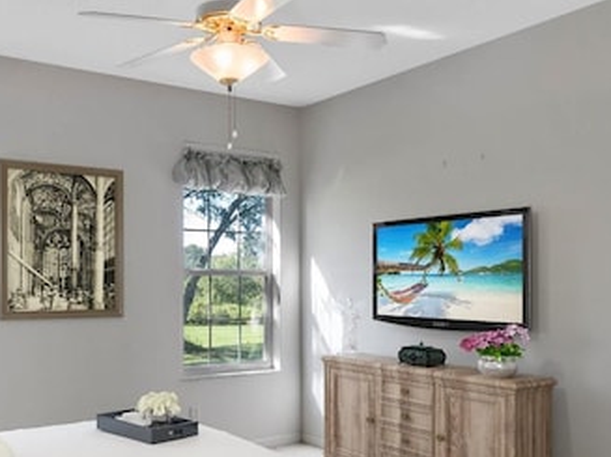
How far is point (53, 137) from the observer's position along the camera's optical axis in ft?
15.5

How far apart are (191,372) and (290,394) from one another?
37.0 inches

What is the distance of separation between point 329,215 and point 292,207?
0.38 meters

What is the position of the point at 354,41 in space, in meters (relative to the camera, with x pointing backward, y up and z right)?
(-2.89, 0.72, 0.18)

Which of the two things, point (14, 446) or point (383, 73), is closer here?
point (14, 446)

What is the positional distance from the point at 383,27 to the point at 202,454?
261cm

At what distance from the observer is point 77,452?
2.62 m

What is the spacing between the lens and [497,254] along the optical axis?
4308 millimetres

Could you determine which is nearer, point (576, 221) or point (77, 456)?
point (77, 456)

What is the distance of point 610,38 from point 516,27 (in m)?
0.54

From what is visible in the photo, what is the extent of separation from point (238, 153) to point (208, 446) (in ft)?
10.3

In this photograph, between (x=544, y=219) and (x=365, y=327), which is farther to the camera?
(x=365, y=327)

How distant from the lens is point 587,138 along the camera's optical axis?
13.0 ft

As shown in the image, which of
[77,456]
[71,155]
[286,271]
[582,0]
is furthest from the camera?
[286,271]

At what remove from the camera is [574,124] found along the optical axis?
13.2 feet

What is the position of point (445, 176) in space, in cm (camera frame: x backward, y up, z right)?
(-474, 33, 89)

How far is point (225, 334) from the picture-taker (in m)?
5.54

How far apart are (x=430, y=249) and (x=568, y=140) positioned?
1099 mm

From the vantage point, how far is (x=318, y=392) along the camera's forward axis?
5.70m

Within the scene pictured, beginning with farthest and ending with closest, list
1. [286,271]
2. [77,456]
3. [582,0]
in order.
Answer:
[286,271], [582,0], [77,456]

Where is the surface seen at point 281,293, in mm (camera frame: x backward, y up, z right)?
(-5815, -534, -202)

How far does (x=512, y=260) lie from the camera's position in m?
4.22

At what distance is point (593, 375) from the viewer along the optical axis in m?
3.85
